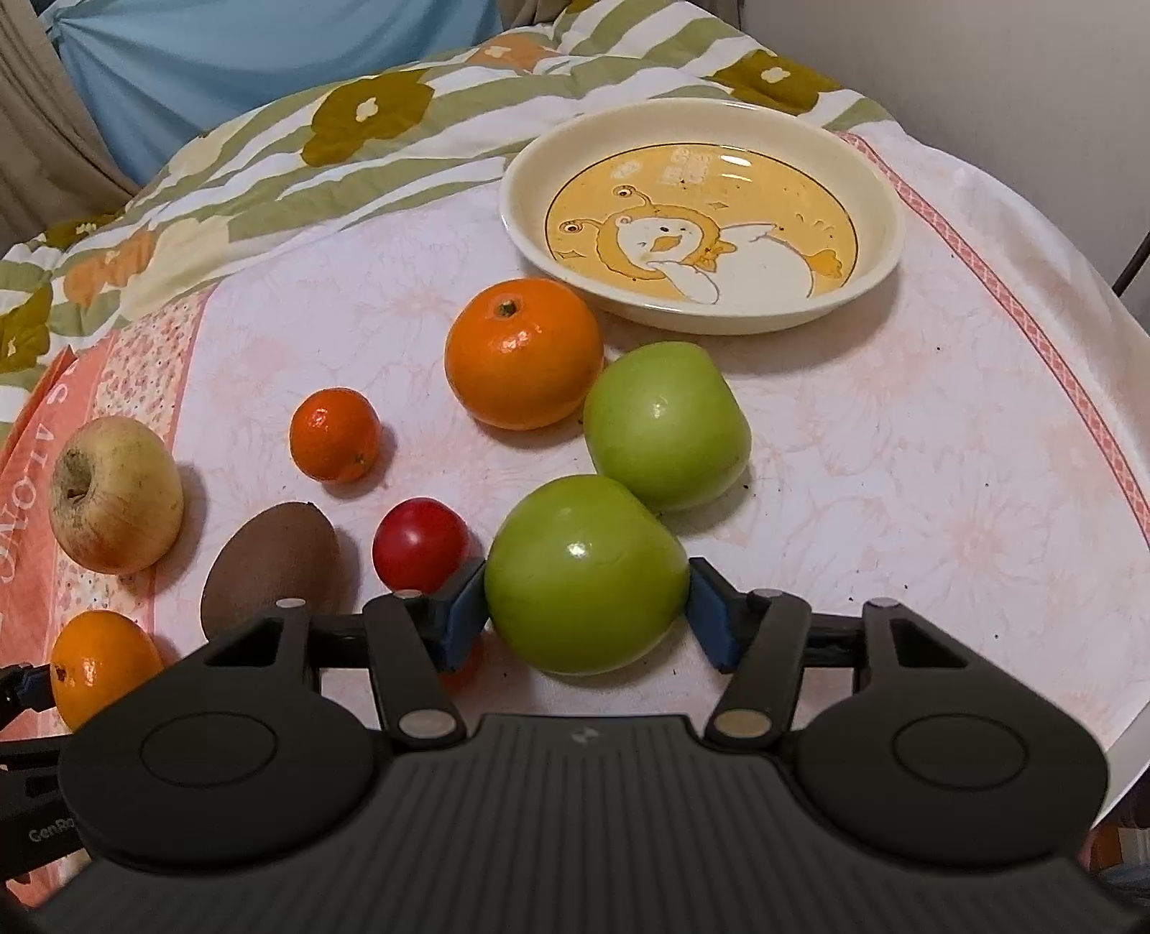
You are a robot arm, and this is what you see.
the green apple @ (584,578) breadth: 1.9 inches
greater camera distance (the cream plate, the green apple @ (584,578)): the cream plate
